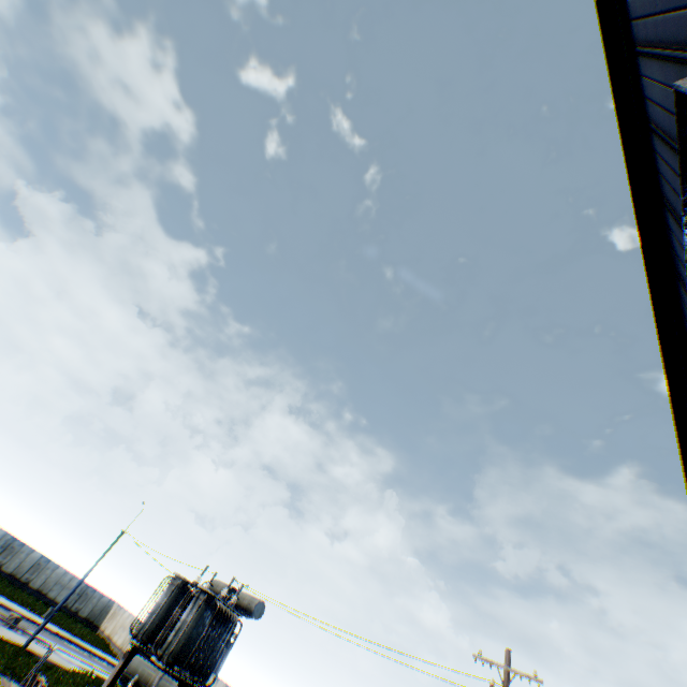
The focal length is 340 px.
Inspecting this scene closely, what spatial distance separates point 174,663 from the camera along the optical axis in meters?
14.1

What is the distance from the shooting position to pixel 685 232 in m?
4.52

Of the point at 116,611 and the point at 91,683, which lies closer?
the point at 91,683

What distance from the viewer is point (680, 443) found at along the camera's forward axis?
7.71 meters

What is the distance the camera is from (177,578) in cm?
1723

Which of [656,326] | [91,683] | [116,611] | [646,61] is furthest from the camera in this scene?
[116,611]

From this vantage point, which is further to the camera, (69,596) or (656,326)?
(69,596)

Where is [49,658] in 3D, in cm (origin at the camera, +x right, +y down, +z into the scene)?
(-2010, 2157, 2352)

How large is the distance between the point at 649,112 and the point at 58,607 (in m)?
38.0

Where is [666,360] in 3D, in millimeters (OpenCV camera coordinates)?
(7135, 368, 7598)

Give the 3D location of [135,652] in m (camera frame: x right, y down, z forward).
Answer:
(-9.24, 13.72, 15.27)

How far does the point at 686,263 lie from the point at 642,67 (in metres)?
4.24

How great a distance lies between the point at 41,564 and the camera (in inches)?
1622

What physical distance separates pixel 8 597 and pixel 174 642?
106ft

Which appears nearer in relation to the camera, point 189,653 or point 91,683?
point 189,653

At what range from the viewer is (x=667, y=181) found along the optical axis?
19.9 feet

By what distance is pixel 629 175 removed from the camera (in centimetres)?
741

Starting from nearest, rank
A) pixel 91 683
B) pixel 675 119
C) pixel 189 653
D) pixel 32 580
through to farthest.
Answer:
pixel 675 119, pixel 189 653, pixel 91 683, pixel 32 580

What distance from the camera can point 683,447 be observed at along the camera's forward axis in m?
7.69

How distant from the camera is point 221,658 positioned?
3362 cm

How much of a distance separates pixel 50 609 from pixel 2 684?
12.7 metres

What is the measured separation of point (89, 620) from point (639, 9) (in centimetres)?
6731

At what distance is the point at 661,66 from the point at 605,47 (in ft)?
10.5
